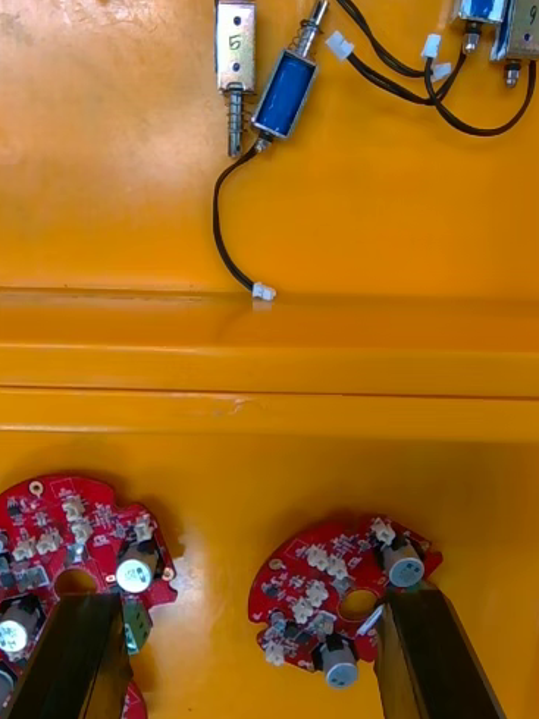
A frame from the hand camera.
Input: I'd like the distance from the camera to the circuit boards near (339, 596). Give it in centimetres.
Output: 27.2 centimetres
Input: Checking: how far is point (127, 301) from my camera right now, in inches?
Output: 9.0 inches
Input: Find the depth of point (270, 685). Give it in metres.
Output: 0.300 metres
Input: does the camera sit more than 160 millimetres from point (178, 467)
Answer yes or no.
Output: Yes
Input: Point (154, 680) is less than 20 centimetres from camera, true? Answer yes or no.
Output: No
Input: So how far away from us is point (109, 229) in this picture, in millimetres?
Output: 231 millimetres
